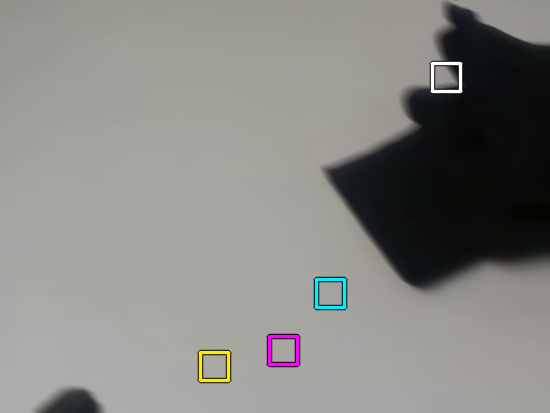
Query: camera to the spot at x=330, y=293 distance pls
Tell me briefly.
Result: It's about 14.4 inches away.
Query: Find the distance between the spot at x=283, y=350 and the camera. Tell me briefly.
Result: About 13.6 inches from the camera.
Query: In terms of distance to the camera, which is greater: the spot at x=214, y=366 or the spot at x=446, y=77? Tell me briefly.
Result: The spot at x=446, y=77.
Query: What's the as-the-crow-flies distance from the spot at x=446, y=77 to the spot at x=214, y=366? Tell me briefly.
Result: I'd say 10.5 inches.
